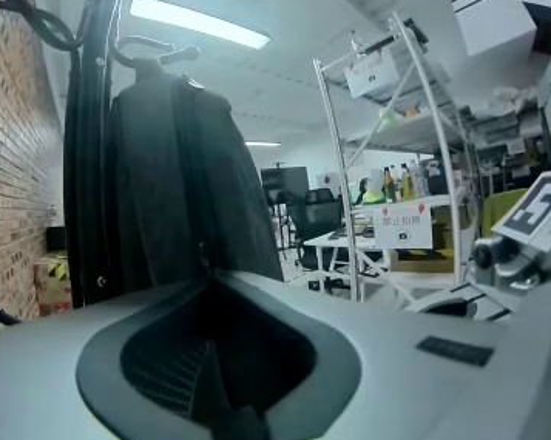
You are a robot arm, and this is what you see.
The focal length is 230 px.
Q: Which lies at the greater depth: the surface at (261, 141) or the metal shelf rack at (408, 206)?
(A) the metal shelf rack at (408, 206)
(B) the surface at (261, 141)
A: B
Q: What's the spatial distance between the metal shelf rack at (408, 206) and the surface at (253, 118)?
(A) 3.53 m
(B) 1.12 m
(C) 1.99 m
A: A
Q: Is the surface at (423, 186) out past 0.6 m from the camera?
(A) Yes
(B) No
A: A
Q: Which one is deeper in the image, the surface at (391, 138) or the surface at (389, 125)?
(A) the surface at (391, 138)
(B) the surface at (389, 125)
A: A
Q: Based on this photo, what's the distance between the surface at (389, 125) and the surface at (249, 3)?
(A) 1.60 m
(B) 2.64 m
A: A
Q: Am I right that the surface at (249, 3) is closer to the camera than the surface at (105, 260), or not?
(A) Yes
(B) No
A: B
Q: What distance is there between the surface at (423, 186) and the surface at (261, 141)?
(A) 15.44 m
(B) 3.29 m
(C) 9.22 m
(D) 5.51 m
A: B
